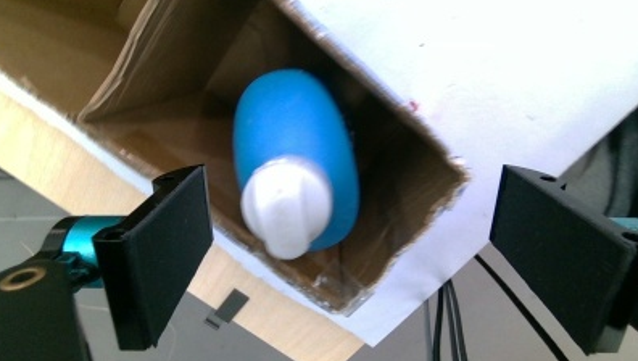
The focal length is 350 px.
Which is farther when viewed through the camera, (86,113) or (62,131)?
(62,131)

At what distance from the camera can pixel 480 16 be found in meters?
0.280

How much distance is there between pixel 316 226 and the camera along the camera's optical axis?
0.419ft

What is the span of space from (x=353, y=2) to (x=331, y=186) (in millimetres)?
207

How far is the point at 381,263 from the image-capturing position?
0.173m

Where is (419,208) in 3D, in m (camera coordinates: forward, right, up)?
(0.174, 0.050, -0.014)

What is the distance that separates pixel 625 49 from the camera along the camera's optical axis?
0.281m

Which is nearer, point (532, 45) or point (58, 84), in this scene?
point (58, 84)

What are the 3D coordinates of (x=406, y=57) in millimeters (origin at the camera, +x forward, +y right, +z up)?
(293, 74, 104)

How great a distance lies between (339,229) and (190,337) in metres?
1.250

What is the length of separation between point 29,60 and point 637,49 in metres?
0.416

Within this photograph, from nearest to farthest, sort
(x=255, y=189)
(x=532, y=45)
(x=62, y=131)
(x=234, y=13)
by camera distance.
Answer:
(x=255, y=189) < (x=234, y=13) < (x=532, y=45) < (x=62, y=131)

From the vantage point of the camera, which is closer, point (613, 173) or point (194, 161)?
point (194, 161)

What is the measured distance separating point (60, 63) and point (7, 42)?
2.1cm

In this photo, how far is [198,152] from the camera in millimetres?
205

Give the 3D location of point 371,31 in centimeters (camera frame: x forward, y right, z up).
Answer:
(28.8, 4.4, 12.4)

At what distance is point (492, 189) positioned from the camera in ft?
1.064

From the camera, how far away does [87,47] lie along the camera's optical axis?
216 millimetres

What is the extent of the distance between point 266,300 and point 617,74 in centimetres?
39.5

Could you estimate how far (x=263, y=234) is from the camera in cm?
12.7

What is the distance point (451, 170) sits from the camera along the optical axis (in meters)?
0.162

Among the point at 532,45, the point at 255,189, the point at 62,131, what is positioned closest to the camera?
the point at 255,189

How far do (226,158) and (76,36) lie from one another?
120 mm
